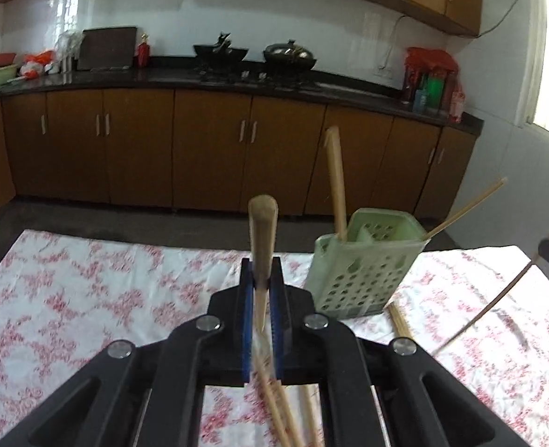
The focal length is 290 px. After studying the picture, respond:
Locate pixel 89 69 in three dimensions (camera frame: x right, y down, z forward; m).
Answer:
(-1.220, -0.990, 1.393)

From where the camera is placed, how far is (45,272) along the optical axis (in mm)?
327

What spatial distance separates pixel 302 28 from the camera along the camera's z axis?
1.56 m

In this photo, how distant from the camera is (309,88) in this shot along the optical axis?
144.5cm

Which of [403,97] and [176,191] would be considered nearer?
[176,191]

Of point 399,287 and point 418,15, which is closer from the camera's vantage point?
point 399,287

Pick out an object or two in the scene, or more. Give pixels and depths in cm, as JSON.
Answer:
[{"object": "green perforated utensil holder", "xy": [360, 266], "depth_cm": 31.7}, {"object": "floral tablecloth", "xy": [75, 303], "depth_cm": 30.6}]

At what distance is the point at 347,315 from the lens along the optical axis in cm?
37.9

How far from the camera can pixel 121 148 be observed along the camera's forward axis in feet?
4.25

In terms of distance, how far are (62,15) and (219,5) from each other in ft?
3.85

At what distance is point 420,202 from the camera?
5.829ft

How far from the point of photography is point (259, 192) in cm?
157.4

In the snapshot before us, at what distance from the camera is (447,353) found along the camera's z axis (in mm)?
337

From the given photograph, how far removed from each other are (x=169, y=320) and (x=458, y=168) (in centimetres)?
201.3

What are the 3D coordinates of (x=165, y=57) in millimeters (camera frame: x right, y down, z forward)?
(-700, -1060, 1524)

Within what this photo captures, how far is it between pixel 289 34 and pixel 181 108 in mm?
944

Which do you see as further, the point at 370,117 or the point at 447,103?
the point at 447,103

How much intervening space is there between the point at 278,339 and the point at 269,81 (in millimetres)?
1514
